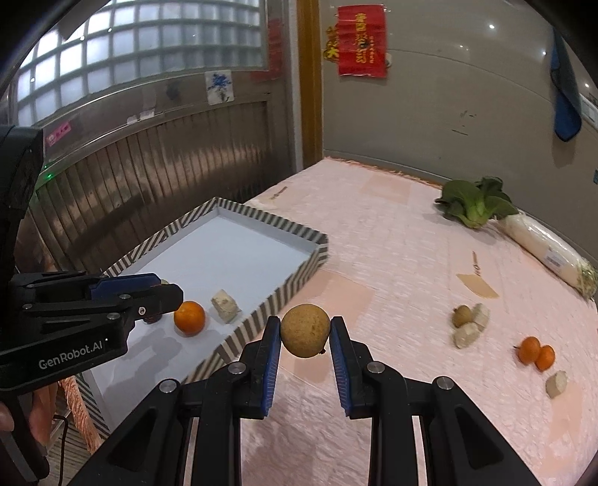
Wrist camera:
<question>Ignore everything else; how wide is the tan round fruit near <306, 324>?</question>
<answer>24 millimeters</answer>
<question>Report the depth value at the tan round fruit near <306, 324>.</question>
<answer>108 millimeters</answer>
